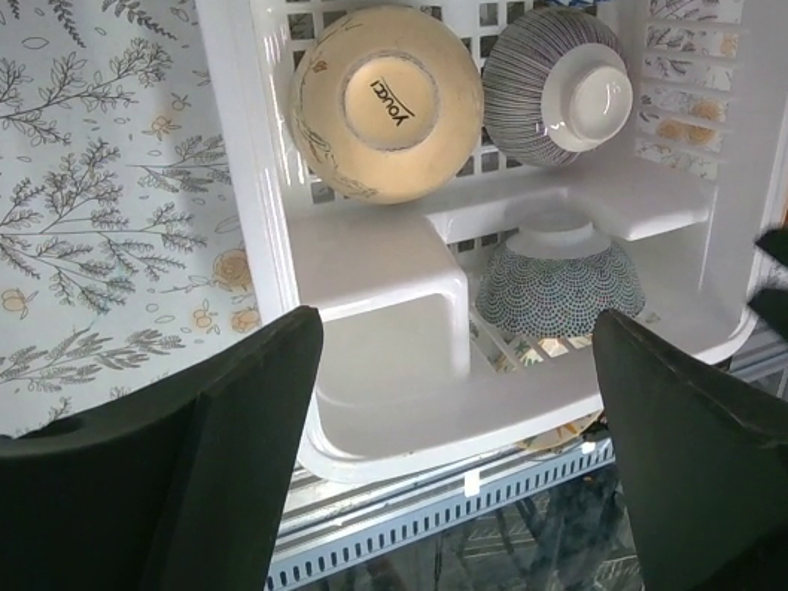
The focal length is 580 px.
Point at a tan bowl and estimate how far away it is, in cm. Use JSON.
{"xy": [388, 91], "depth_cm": 28.3}
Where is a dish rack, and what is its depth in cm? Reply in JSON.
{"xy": [411, 396], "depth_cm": 33.7}
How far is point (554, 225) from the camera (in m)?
0.38
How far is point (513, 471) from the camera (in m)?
0.58
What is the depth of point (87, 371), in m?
0.36
